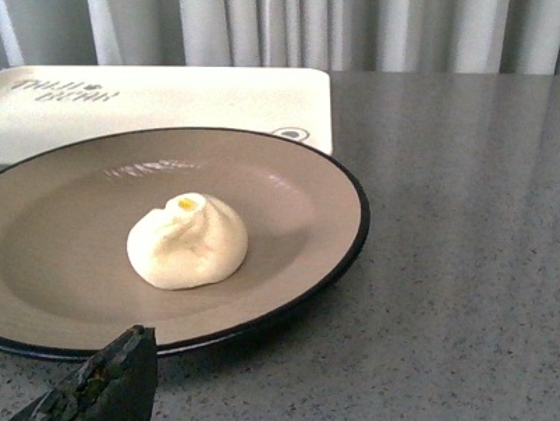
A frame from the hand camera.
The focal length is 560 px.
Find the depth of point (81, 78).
684 millimeters.
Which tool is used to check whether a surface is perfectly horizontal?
A spirit level
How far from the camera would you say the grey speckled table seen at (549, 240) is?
353 millimeters.
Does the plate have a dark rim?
Yes, the plate has a dark rim.
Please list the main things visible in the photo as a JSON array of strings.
["bun", "plate", "cream-coloured board with rounded corners", "speckled table", "curtain", "dark gripper finger"]
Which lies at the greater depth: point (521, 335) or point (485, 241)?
Point (485, 241).
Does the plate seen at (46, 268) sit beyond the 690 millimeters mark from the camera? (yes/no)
No.
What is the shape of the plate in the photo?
Round, with a raised rim
